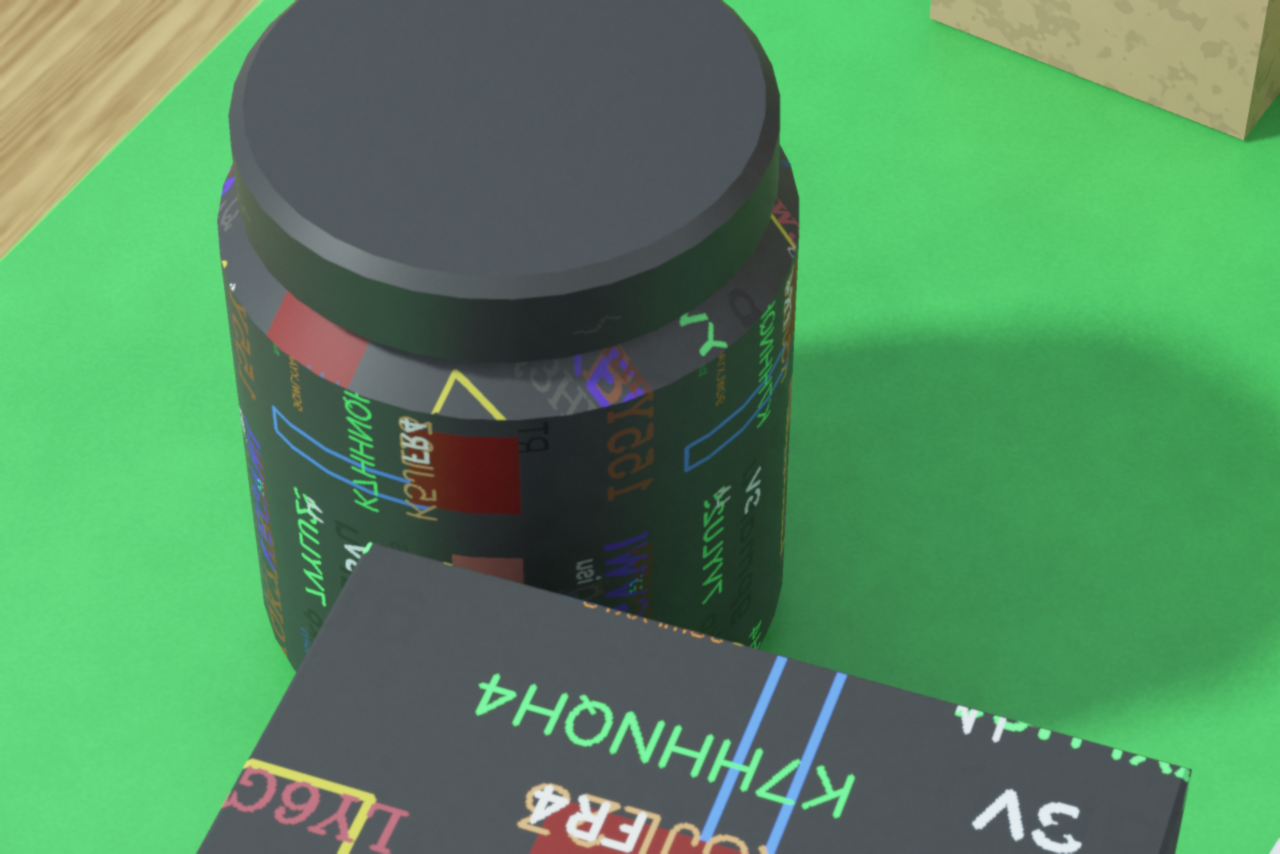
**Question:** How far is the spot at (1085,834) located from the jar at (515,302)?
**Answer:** 9.3 centimeters

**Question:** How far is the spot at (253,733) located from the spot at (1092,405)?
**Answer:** 14.2 centimeters

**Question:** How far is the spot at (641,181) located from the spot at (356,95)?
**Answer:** 4.0 centimeters

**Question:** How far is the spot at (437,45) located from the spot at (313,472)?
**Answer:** 5.8 centimeters

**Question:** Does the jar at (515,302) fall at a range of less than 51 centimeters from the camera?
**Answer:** yes

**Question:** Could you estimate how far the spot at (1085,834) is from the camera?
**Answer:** 38.3 centimeters

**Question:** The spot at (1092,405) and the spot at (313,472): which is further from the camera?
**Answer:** the spot at (1092,405)

